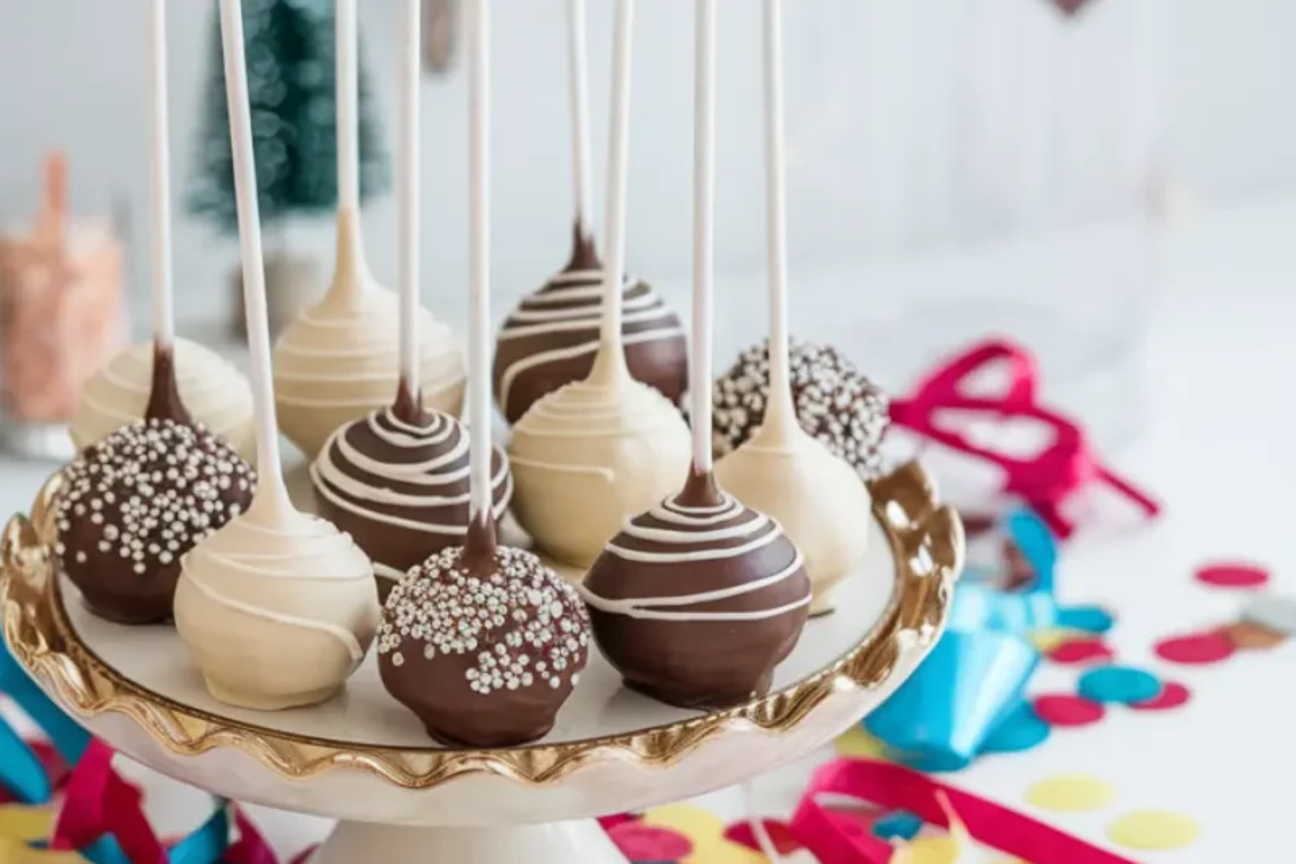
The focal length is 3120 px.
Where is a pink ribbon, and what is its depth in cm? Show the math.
Location: (1015, 400)
Endpoints: (932, 372), (1154, 515)
Apparent size = sqrt((1154 - 932)^2 + (515 - 372)^2) = 264 px
Actual size ≈ 7.6 cm
Distance from the camera = focal length * actual size / apparent size = 3120 * 7.6 / 264 = 89.8 cm
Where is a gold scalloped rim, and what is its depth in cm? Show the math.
Location: (432, 767)
Endpoints: (42, 681), (937, 635)
Apparent size = sqrt((937 - 42)^2 + (681 - 635)^2) = 896 px
Actual size ≈ 17.4 cm
Distance from the camera = focal length * actual size / apparent size = 3120 * 17.4 / 896 = 60.6 cm
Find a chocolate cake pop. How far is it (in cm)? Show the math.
Location: (146, 505)
Endpoints: (93, 612), (170, 353)
Apparent size = sqrt((170 - 93)^2 + (612 - 353)^2) = 270 px
Actual size ≈ 5.4 cm
Distance from the camera = focal length * actual size / apparent size = 3120 * 5.4 / 270 = 62.4 cm
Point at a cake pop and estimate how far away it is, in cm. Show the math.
Location: (194, 389)
Endpoints: (80, 397), (251, 395)
Apparent size = sqrt((251 - 80)^2 + (397 - 395)^2) = 171 px
Actual size ≈ 3.7 cm
Distance from the camera = focal length * actual size / apparent size = 3120 * 3.7 / 171 = 67.5 cm
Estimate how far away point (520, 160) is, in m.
1.07
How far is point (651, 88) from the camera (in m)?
1.07
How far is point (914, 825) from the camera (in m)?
0.72
